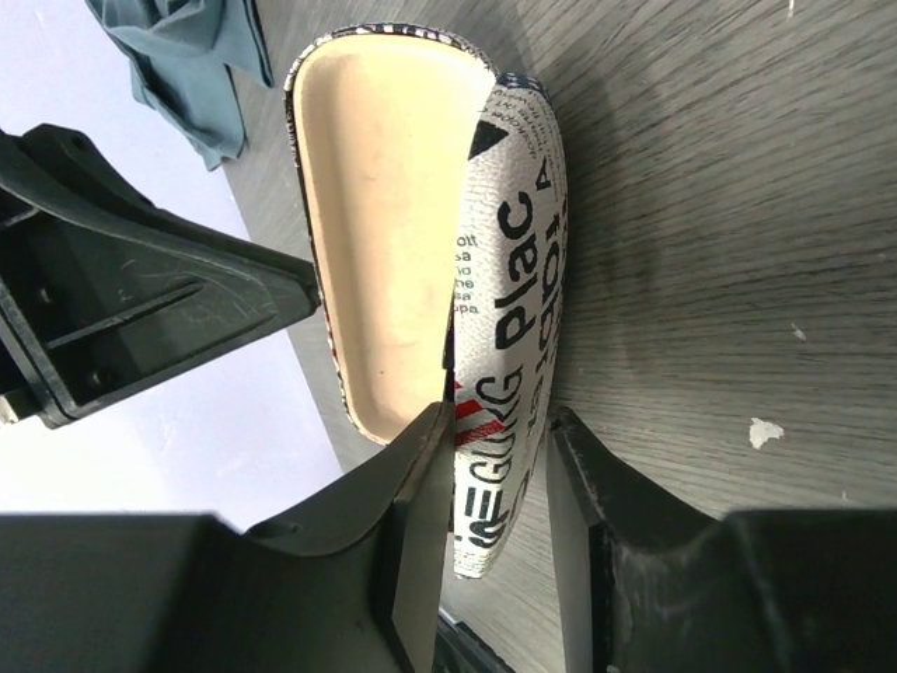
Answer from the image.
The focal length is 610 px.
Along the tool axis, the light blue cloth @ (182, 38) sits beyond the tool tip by 31 centimetres.
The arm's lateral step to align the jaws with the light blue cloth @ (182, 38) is 20 centimetres to the left.
